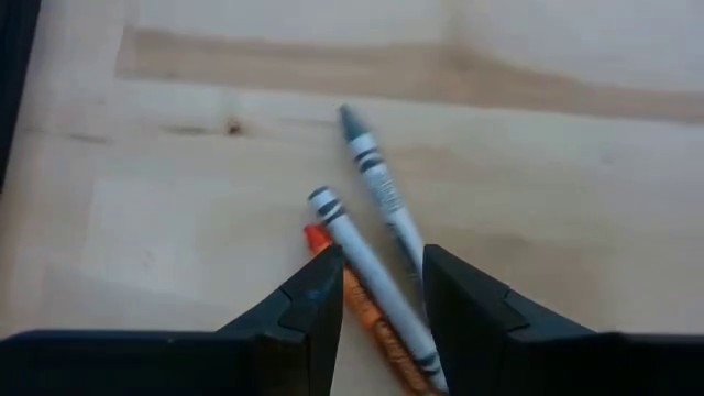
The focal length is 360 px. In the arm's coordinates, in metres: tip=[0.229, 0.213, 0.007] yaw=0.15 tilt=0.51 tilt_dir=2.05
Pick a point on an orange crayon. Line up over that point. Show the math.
Orange crayon: pixel (369, 319)
Where the gripper would land: (391, 261)
Error right in the image: about -0.008 m
Error up in the image: about -0.019 m
Image right, in the arm's axes = (cos(yaw), sin(yaw)) = (cos(0.15), sin(0.15)) = (0.989, 0.149)
Image up, in the arm's axes = (-sin(yaw), cos(yaw)) = (-0.149, 0.989)
Move = error right * image right + error up * image up = -0.008 * (0.989, 0.149) + (-0.019) * (-0.149, 0.989) = (-0.005, -0.020) m
Target = tip + move = (0.229, 0.213) + (-0.005, -0.020) = (0.224, 0.193) m
Distance to move = sqrt((-0.005)^2 + (-0.020)^2) = 0.021 m
Already lined up (within 0.02 m)? 0.021 >= 0.02, so no
